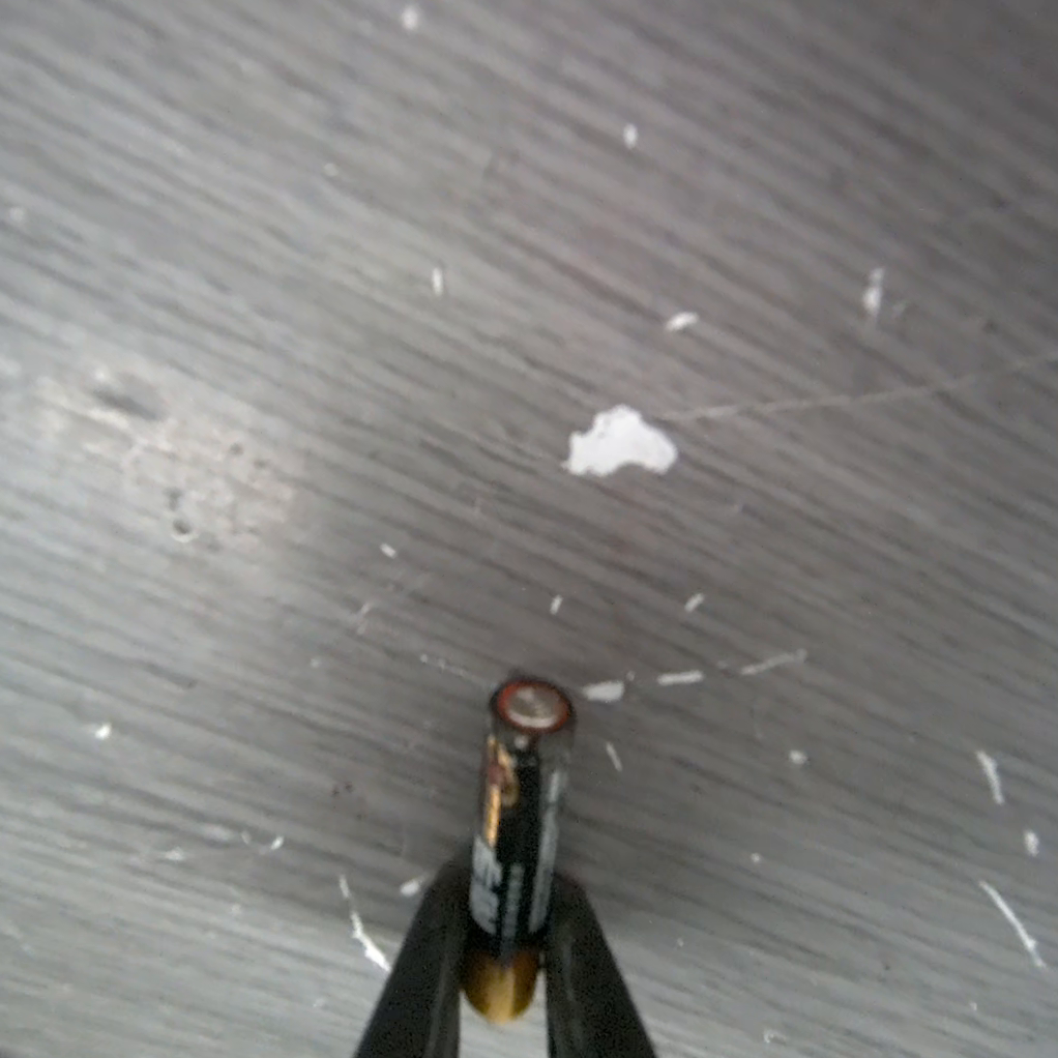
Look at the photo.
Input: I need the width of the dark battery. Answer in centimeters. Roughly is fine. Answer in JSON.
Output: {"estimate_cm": 1}
